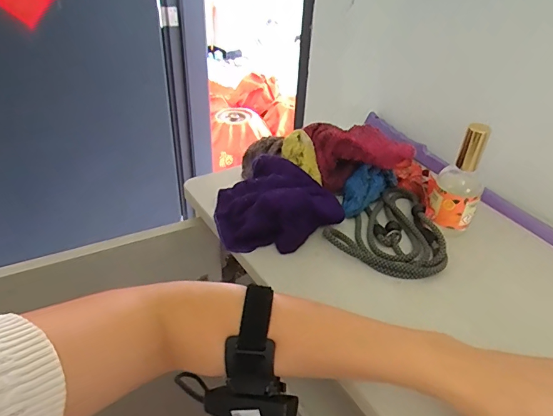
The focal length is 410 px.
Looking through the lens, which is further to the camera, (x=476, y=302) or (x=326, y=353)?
(x=476, y=302)

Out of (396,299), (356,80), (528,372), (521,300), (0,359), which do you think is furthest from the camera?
(356,80)

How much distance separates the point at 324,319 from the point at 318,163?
0.27m

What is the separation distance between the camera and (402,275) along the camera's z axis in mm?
430

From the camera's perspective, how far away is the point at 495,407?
9.99 inches

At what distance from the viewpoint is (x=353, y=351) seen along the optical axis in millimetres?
269

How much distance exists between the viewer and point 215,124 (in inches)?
83.08

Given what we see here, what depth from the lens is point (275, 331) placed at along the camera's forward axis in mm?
295

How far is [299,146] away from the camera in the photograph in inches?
20.66

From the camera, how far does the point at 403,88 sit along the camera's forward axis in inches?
26.59

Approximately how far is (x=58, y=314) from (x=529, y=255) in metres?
0.54

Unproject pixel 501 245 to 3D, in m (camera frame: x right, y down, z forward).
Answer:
(0.288, 0.049, 0.528)

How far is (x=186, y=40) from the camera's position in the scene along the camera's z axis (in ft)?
4.61

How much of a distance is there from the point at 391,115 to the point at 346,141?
0.24 metres

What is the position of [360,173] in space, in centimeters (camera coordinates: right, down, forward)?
(10.8, -4.4, 52.7)

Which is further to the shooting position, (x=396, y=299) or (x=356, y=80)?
(x=356, y=80)

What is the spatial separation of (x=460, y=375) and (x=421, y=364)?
0.080 feet

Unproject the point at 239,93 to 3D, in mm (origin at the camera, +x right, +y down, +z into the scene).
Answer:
(-234, -721, 2584)

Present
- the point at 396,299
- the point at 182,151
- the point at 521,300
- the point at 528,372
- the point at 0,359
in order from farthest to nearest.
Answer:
the point at 182,151 > the point at 521,300 > the point at 396,299 > the point at 528,372 > the point at 0,359

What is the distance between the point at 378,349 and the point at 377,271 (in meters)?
0.18

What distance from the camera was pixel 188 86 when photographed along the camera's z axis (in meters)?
1.58

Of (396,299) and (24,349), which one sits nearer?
(24,349)

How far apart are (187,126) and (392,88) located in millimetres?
1242
